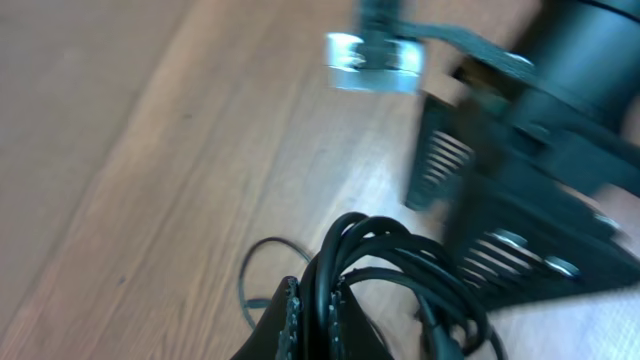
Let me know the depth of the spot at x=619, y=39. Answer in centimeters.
11cm
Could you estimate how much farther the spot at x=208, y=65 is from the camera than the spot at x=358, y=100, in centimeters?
8cm
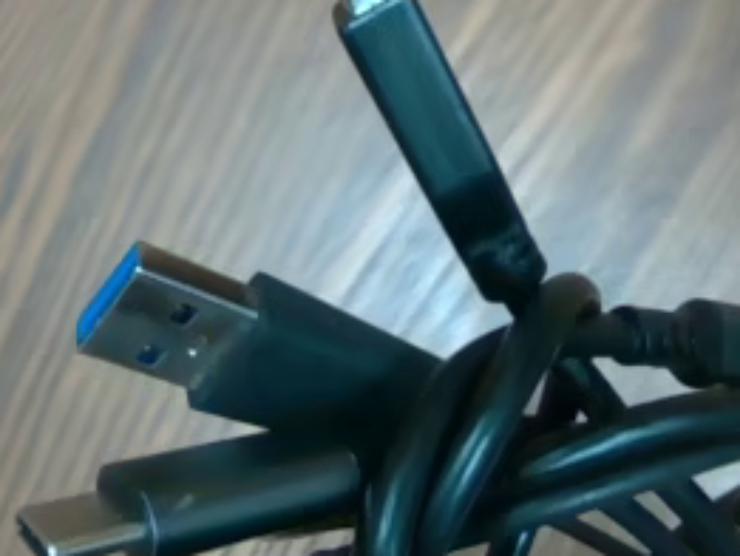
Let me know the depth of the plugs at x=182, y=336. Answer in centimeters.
11cm
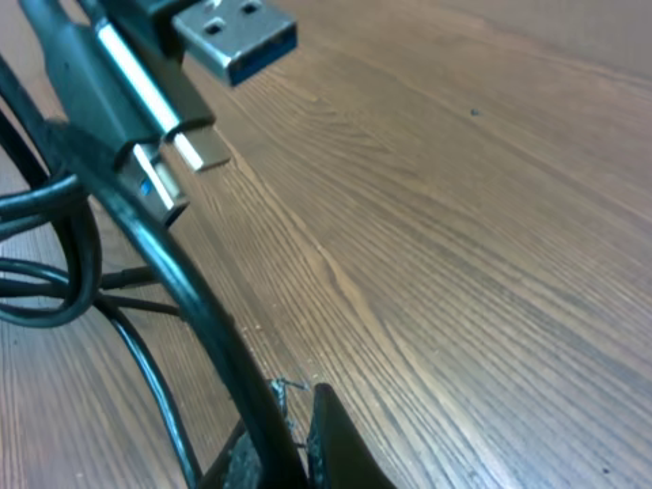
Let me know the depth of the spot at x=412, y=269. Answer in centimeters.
36cm
